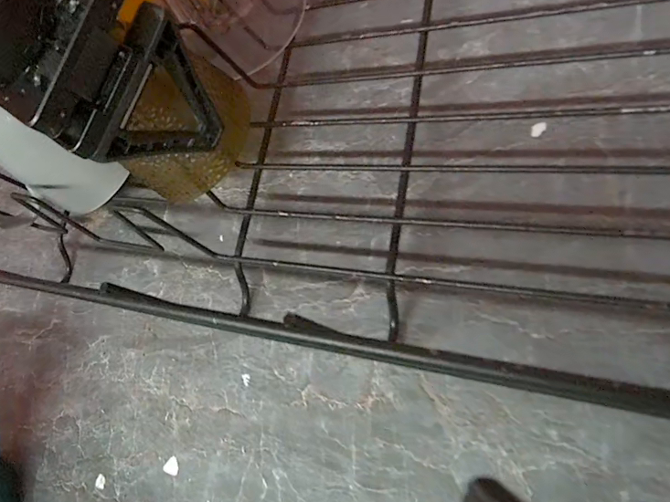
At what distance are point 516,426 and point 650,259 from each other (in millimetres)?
81

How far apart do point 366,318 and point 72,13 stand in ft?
0.635

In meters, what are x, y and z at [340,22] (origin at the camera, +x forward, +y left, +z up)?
(0.392, -0.002, 0.134)

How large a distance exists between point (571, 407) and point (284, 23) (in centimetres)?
23.0

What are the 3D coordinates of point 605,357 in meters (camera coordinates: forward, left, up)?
(0.289, -0.098, -0.036)

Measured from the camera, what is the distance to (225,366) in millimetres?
341

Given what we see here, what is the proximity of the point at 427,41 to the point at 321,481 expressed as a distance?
223 millimetres

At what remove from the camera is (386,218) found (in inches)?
13.19

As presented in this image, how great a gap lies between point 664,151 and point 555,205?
4.4 cm

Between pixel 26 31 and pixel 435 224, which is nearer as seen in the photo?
pixel 26 31

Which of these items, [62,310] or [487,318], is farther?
[62,310]

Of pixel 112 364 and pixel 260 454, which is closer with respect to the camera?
pixel 260 454

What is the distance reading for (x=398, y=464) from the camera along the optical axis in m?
0.299

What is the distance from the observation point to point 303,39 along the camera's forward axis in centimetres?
39.7

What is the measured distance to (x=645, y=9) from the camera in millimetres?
330

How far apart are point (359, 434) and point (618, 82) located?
0.189 m

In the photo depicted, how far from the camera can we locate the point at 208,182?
36.9 cm

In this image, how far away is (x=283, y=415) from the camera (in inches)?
12.67

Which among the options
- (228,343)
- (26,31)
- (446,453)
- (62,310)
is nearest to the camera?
(26,31)

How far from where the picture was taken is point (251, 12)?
0.341m

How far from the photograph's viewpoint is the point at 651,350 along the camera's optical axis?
11.24 inches

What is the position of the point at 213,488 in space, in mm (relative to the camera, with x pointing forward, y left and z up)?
(321, 64, -111)

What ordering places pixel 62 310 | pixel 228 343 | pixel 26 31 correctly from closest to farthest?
pixel 26 31, pixel 228 343, pixel 62 310
